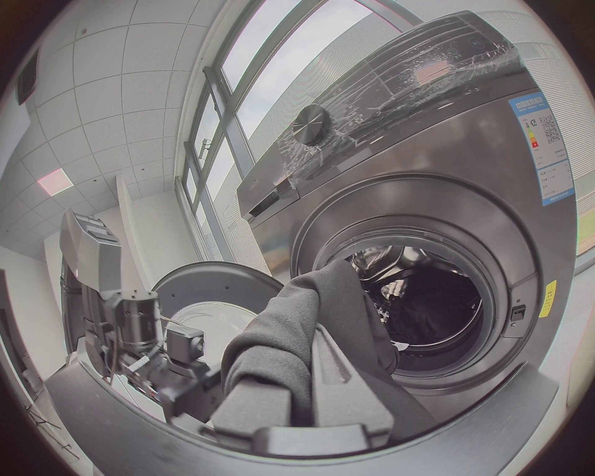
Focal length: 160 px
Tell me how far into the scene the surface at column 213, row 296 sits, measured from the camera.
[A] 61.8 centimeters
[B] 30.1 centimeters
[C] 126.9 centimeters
[B]
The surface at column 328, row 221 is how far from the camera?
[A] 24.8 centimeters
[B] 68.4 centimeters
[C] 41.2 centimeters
[A]
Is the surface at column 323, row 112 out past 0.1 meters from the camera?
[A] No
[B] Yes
[B]
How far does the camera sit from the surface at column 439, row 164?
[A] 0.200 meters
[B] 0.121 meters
[B]
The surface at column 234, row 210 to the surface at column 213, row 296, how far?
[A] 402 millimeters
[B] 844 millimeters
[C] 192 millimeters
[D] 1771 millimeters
[D]
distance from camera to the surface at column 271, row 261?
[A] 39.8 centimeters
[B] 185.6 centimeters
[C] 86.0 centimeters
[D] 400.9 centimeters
[A]
